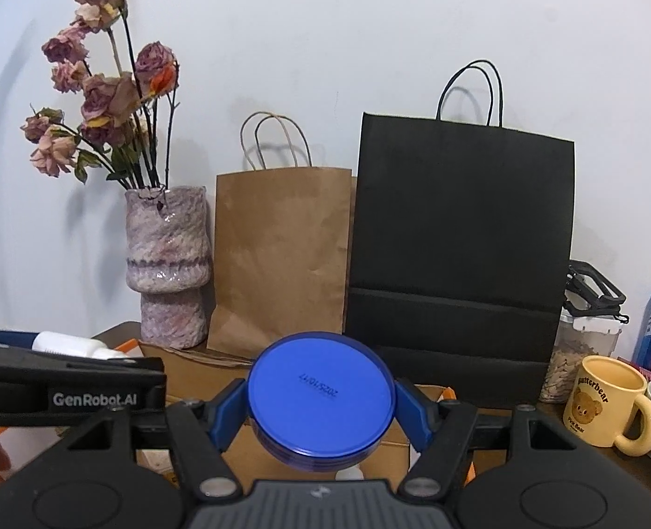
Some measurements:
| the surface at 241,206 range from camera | 483 mm. |
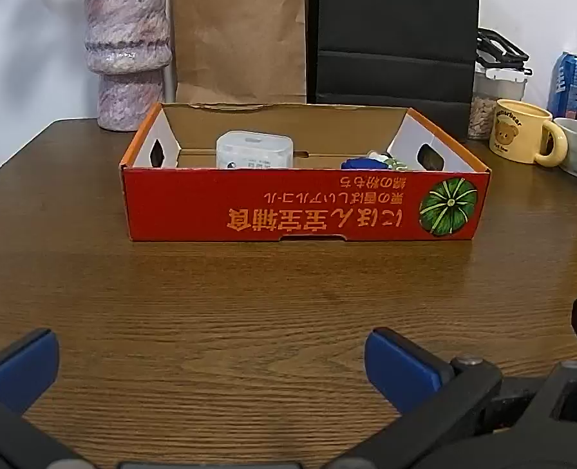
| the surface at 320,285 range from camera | 377 mm. |
